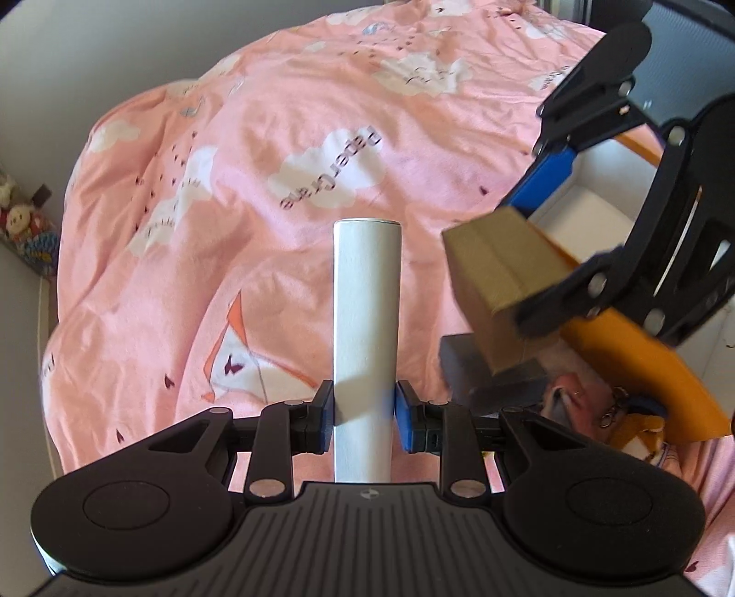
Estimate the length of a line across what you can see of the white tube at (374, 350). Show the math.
True size ≈ 2.5 cm
Endpoints: (333, 350), (397, 350)
Apparent size = 397 - 333 = 64 px
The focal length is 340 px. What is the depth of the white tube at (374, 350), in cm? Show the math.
Depth = focal length × true size / apparent size = 340 × 2.5 / 64 = 13.3 cm
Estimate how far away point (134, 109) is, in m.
0.585
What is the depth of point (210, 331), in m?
0.312
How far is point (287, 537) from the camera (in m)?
0.045
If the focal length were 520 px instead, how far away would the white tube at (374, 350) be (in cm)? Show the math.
Depth = focal length × true size / apparent size = 520 × 2.5 / 64 = 20.3 cm
